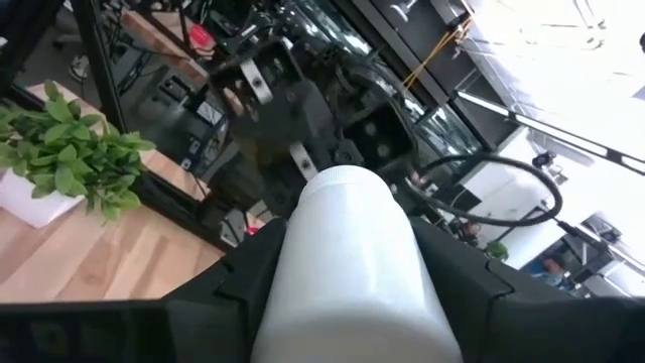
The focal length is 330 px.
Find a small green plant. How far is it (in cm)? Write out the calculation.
Location: (77, 161)
Endpoints: (46, 194), (94, 115)
Size in pixels = √((94 − 46)² + (194 − 115)²) = 92 px
Physical size ≈ 9.2 cm
Depth = focal length × physical size ÷ size in pixels = 330 × 9.2 ÷ 92 = 33.0 cm
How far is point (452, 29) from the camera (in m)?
4.16
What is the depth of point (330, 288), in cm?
6.2
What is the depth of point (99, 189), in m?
0.36
